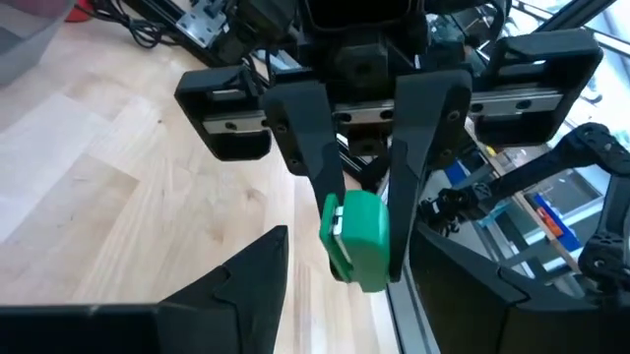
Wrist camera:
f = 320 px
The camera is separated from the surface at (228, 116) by 17 cm.
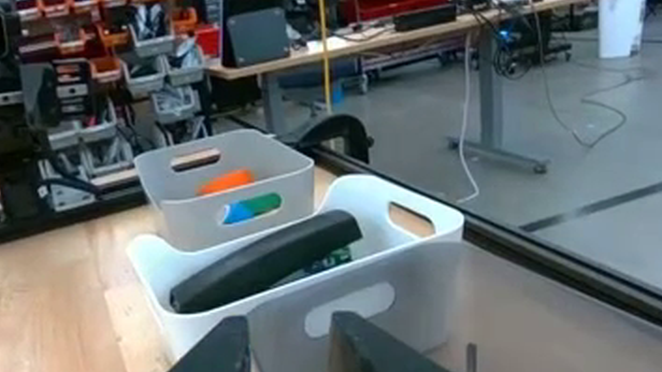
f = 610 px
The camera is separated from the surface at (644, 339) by 39 cm.
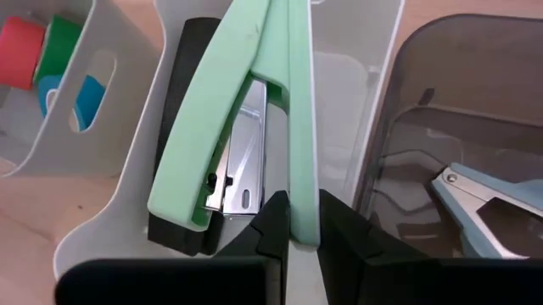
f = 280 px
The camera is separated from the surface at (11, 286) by 25 cm.
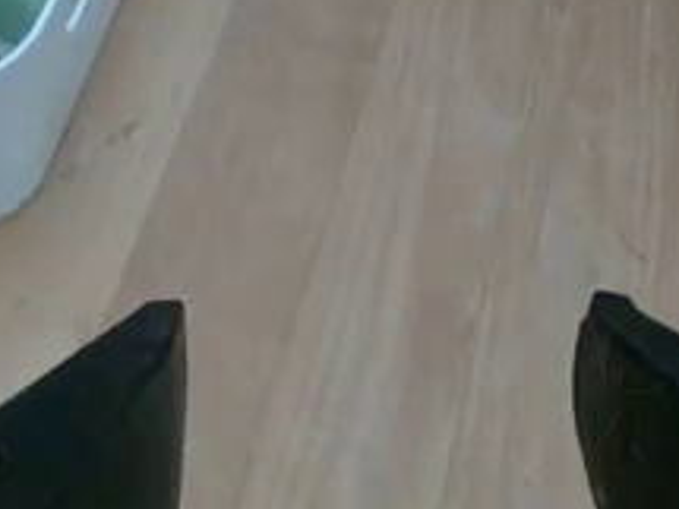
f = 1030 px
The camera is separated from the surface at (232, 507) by 25 cm.
